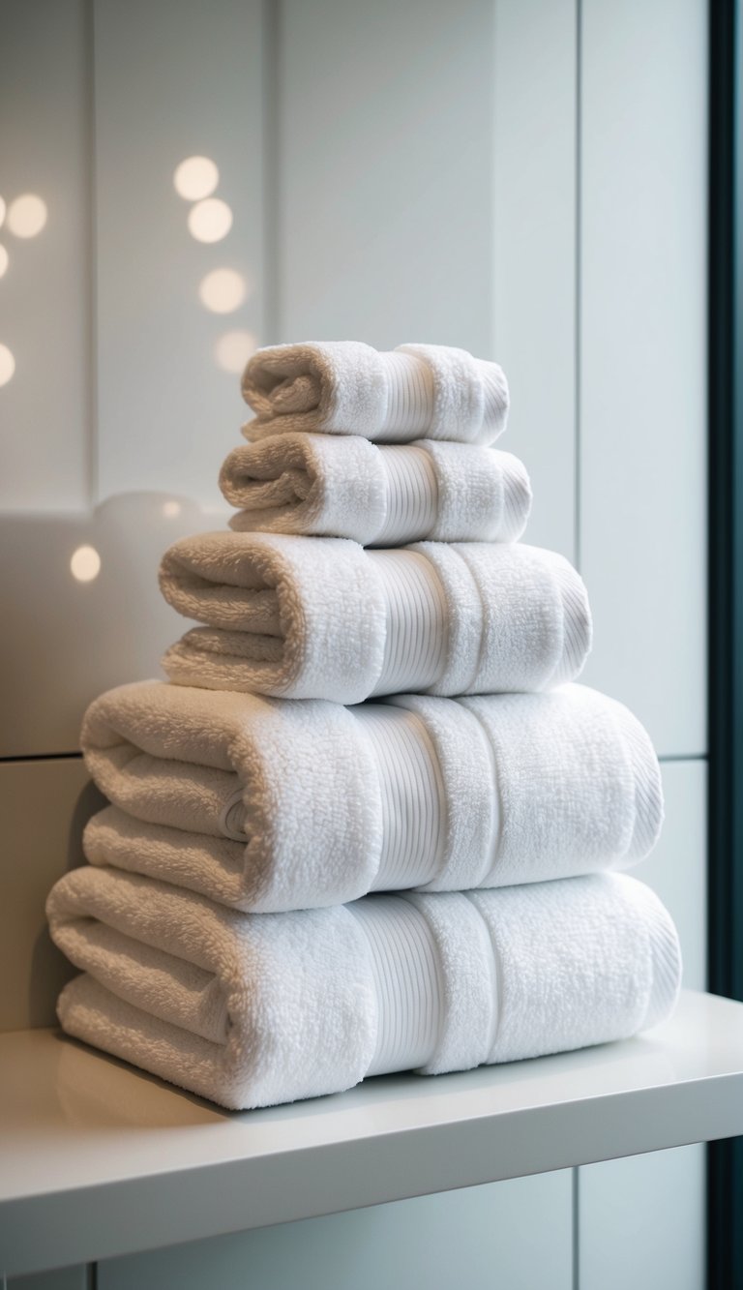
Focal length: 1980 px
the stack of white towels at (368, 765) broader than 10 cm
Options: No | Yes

Yes

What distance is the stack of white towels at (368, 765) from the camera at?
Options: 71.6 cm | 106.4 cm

106.4 cm

